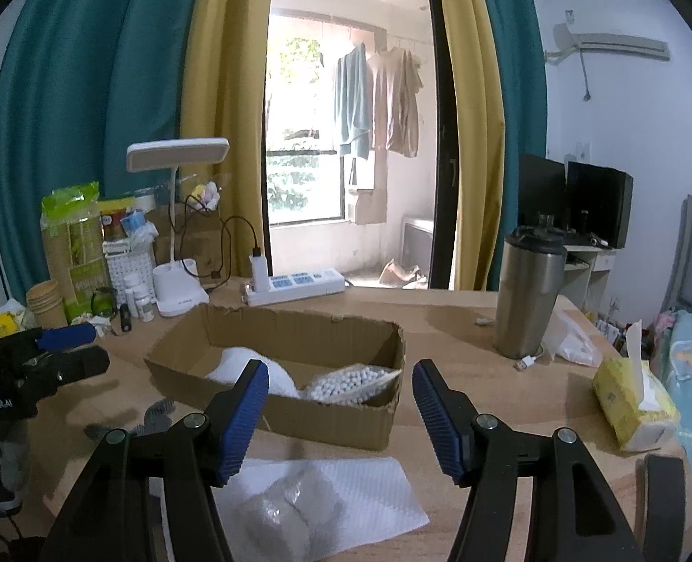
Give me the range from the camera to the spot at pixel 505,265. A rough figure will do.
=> 13 inches
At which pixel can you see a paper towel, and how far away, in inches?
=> 373,497, 7 inches
